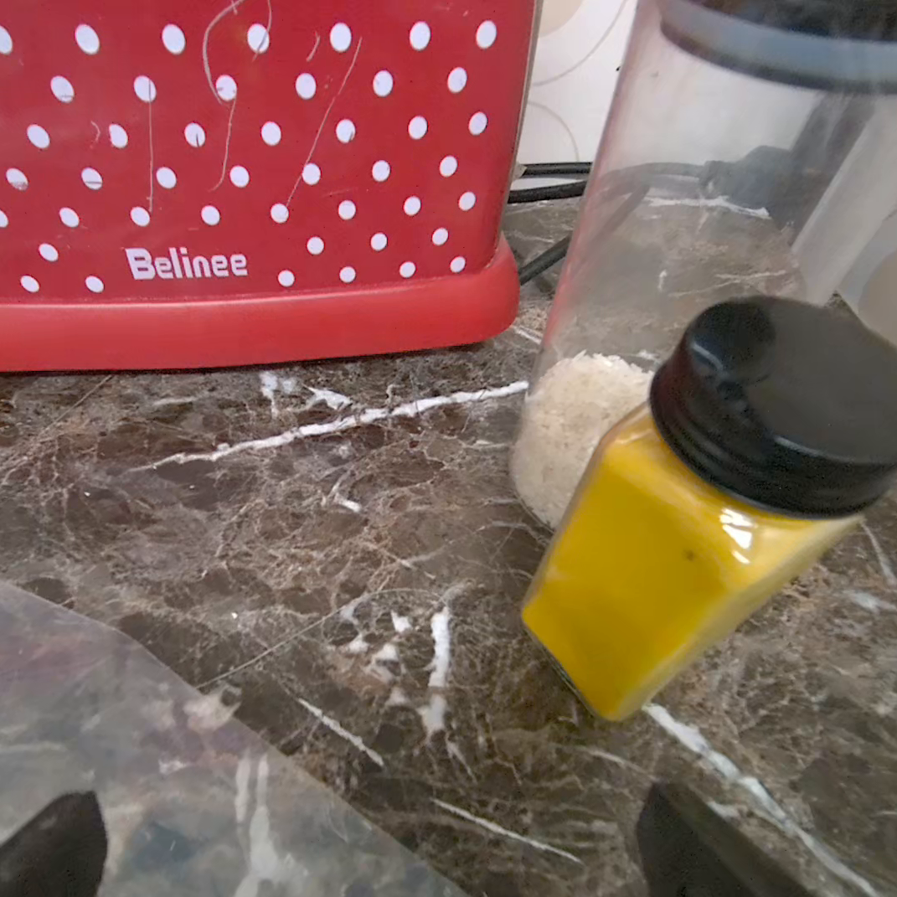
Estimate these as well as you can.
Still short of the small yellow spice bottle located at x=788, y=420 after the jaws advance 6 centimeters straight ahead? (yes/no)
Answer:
No
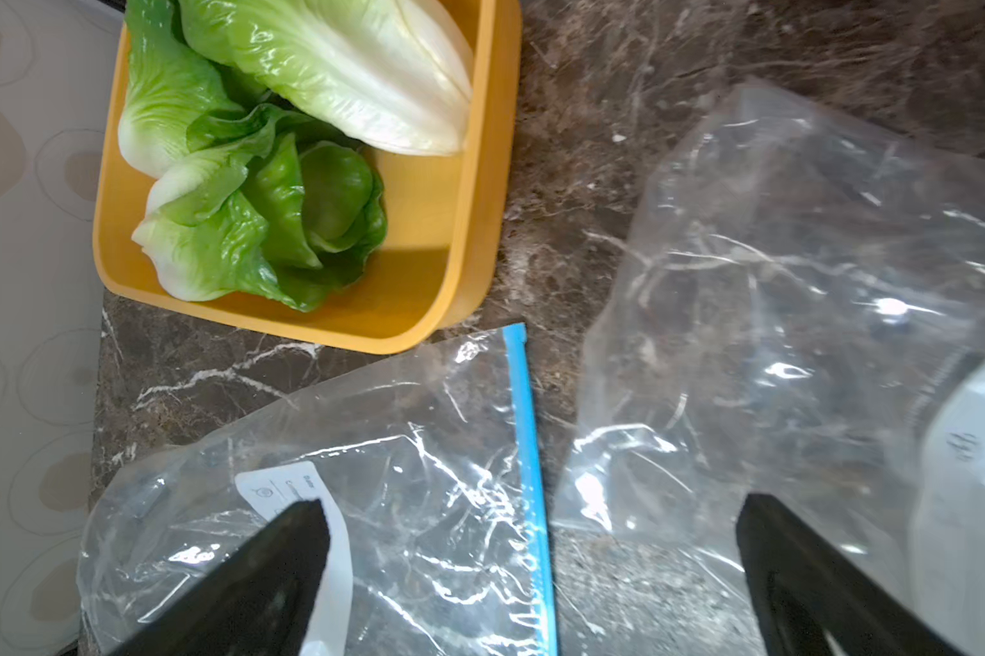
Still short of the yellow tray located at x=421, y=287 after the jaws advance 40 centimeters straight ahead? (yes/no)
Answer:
No
